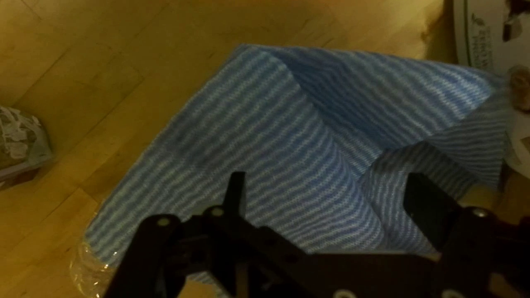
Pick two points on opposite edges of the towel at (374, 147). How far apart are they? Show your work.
Actual size ≈ 21.5 cm
Edge pixels: (140, 157), (505, 143)
Size in pixels = √((505 - 140)² + (157 - 143)²) = 365 px
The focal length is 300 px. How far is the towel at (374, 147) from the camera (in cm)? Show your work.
Depth = focal length × actual size / size in pixels = 300 × 21.5 / 365 = 17.7 cm
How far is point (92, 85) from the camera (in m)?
0.219
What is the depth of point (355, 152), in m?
0.209
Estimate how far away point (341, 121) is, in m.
0.202
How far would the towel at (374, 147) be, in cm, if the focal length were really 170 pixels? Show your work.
Depth = focal length × actual size / size in pixels = 170 × 21.5 / 365 = 10.0 cm
